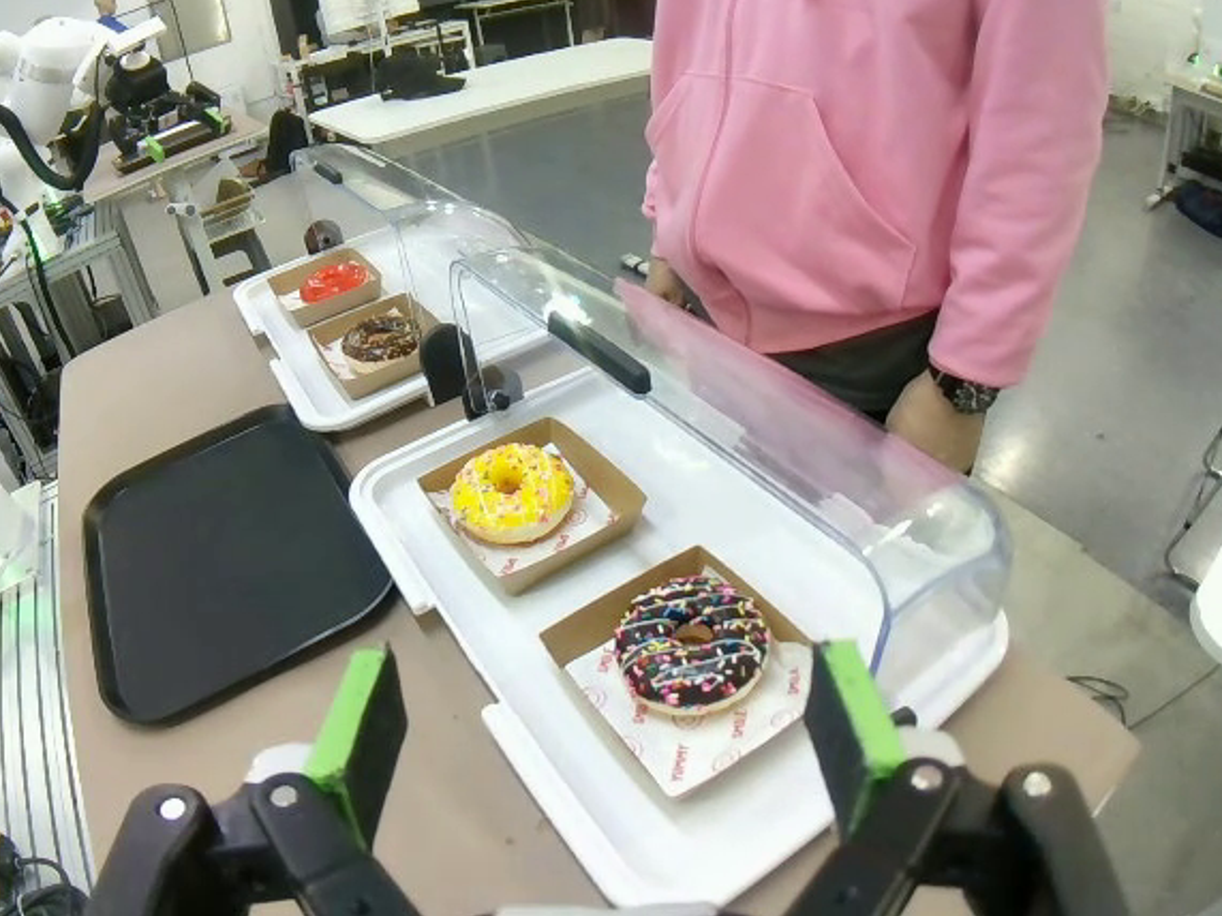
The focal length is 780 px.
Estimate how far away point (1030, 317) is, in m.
0.47
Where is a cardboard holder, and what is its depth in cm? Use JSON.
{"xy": [604, 480], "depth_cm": 59.1}
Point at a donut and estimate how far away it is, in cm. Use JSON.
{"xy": [690, 636], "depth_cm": 44.7}
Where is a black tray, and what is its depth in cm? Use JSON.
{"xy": [234, 561], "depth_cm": 65.1}
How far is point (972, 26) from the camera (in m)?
0.43
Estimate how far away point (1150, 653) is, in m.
1.12
